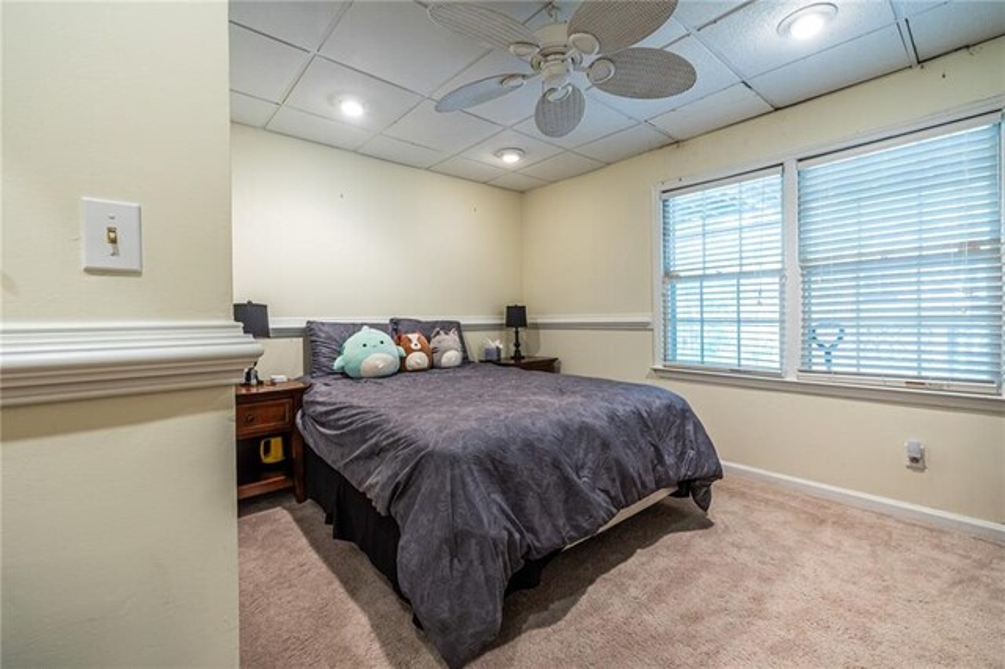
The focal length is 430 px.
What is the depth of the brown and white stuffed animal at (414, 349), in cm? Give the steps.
Opposite edges: (414, 332), (414, 371)
Actual span ≈ 30.1 cm
Apparent span = 371 - 332 = 39 px
Depth = focal length · actual span / apparent span = 430 · 30.1 / 39 = 331.9 cm
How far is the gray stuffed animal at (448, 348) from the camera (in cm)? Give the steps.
Opposite edges: (447, 329), (447, 368)
Actual span ≈ 31.4 cm
Apparent span = 368 - 329 = 39 px
Depth = focal length · actual span / apparent span = 430 · 31.4 / 39 = 346.2 cm
